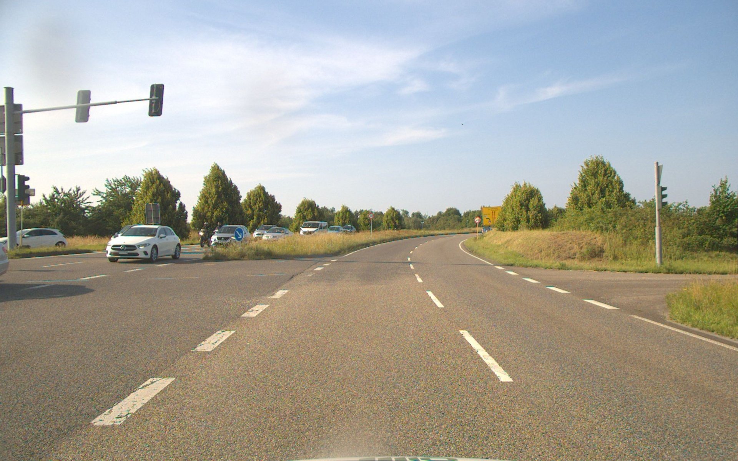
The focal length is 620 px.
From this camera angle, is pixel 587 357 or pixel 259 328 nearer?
pixel 587 357

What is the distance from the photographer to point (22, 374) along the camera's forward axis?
249 inches

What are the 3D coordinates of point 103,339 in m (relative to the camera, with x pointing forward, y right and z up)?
(8.29, -3.63, -1.43)

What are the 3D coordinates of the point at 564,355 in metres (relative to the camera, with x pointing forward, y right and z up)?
(7.73, 2.37, -1.53)

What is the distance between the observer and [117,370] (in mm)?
6549

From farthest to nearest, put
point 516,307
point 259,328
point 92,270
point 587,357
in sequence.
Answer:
point 92,270 → point 516,307 → point 259,328 → point 587,357

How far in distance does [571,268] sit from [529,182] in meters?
37.2

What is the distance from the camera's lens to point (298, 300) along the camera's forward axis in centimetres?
1281

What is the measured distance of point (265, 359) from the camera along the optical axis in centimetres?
724

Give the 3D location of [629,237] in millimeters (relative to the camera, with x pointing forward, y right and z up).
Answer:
(29868, 12247, -492)

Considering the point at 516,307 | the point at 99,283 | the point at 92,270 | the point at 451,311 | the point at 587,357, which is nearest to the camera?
the point at 587,357

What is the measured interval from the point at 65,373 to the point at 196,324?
3.21 meters

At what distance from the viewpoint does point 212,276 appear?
738 inches

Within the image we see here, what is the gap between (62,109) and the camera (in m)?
28.1

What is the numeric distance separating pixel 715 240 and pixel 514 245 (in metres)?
11.2

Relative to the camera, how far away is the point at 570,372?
22.2ft

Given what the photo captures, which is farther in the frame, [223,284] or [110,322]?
[223,284]

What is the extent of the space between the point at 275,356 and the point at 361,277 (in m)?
12.0

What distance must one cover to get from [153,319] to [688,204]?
29.2m

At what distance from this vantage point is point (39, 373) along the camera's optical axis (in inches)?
252

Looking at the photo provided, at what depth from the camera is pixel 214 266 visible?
23.0 metres

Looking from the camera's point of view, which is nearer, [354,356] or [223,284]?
[354,356]

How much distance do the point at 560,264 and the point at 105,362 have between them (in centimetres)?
2187
